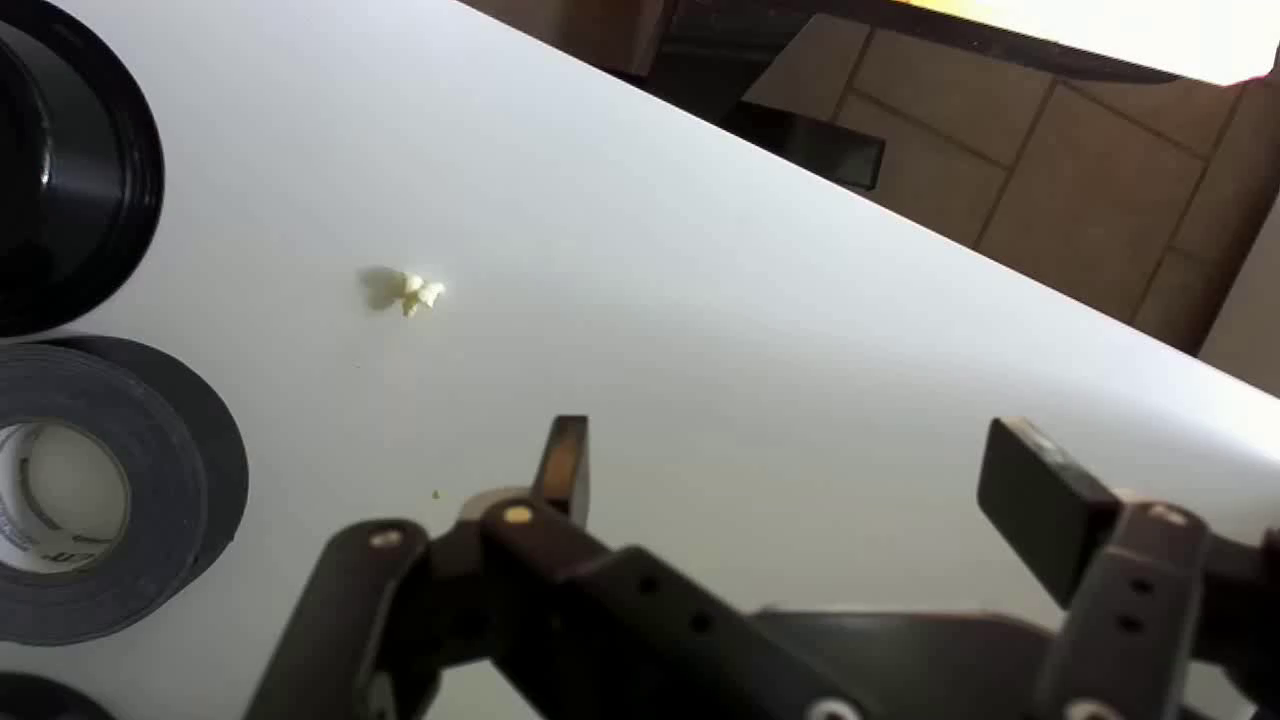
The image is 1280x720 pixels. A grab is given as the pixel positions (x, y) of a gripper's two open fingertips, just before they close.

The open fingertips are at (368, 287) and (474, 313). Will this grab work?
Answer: Yes

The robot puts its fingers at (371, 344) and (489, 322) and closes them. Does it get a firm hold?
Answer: No

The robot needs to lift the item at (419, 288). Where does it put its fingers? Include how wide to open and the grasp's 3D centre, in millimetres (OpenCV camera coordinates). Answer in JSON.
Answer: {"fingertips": [[386, 293], [457, 307]], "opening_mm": 40, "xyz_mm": [-125, -36, 417]}

